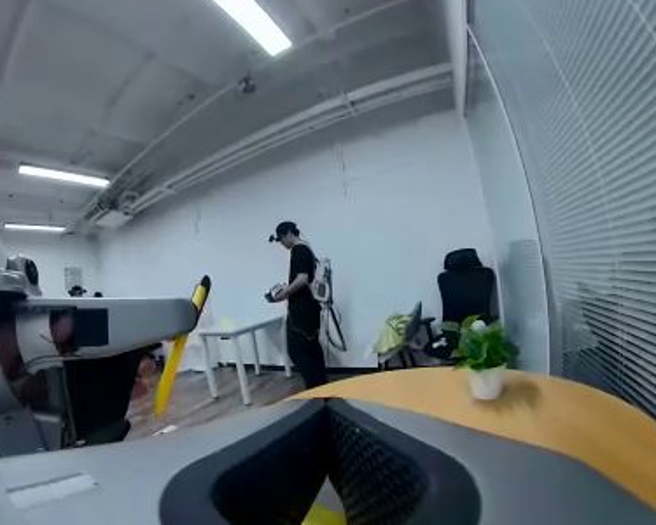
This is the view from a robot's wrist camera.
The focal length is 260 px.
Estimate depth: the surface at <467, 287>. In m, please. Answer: 2.155
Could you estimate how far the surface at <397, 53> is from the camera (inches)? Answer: 91.0
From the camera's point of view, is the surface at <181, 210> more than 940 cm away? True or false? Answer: false
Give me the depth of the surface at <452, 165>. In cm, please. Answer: 237.0
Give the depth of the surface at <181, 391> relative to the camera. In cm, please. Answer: 280.1
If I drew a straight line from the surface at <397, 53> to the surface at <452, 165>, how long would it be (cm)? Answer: 134.2
